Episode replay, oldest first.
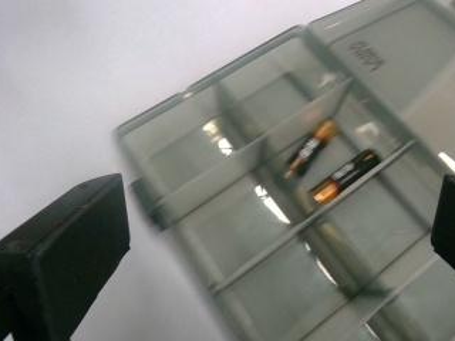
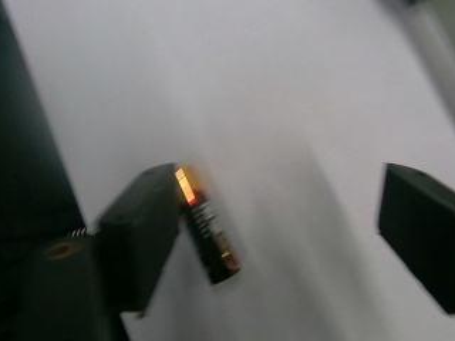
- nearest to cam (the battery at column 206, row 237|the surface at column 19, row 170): the battery at column 206, row 237
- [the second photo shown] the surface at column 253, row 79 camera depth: 14 centimeters
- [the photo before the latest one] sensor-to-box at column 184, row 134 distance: 21 centimeters
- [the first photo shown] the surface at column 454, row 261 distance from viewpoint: 8 centimeters
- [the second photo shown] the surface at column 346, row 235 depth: 13 centimeters
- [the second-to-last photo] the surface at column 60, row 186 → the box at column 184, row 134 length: 9 centimeters
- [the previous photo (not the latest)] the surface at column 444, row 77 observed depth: 21 centimeters
